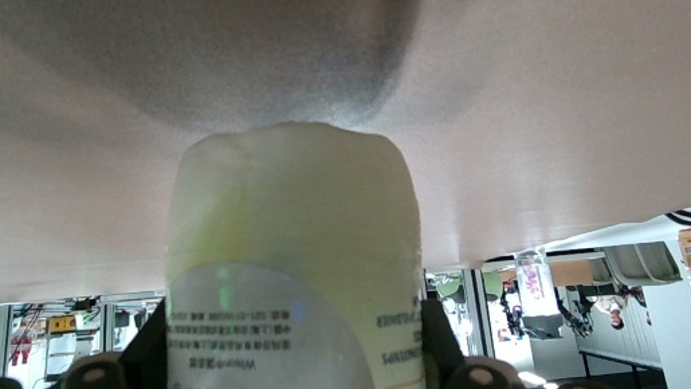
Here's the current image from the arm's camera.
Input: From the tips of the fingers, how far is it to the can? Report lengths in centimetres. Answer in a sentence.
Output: The gap from the gripper tips to the can is around 5.6 cm.
